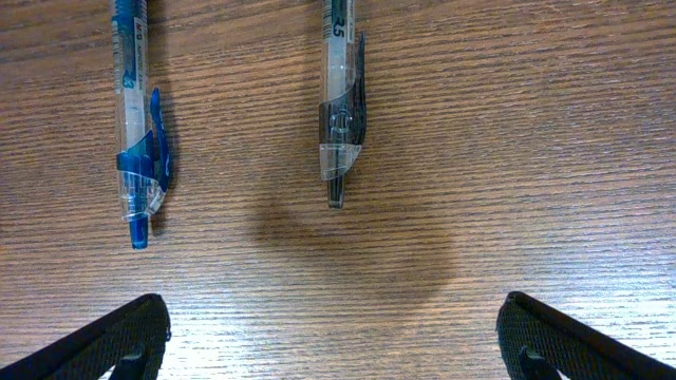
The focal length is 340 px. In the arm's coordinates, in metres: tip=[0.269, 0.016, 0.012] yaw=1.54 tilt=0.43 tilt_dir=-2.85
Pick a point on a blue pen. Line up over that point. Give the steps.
Blue pen: at (142, 188)
Where the gripper would land: (346, 286)
Gap right in the image ≈ -0.069 m
Gap up in the image ≈ 0.034 m
Image right, in the arm's axes = (cos(yaw), sin(yaw)) = (cos(1.54), sin(1.54)) = (0.031, 1.000)
Image up, in the arm's axes = (-sin(yaw), cos(yaw)) = (-1.000, 0.031)
Move = gap right · image right + gap up · image up = -0.069 · (0.031, 1.000) + 0.034 · (-1.000, 0.031) = (-0.036, -0.068) m
New position = tip + move = (0.269, 0.016) + (-0.036, -0.068) = (0.233, -0.052) m
Length of the move = √((-0.036)² + (-0.068)²) = 0.077 m
Lined up to begin with (within 0.02 m)? 0.077 ≥ 0.02, so no
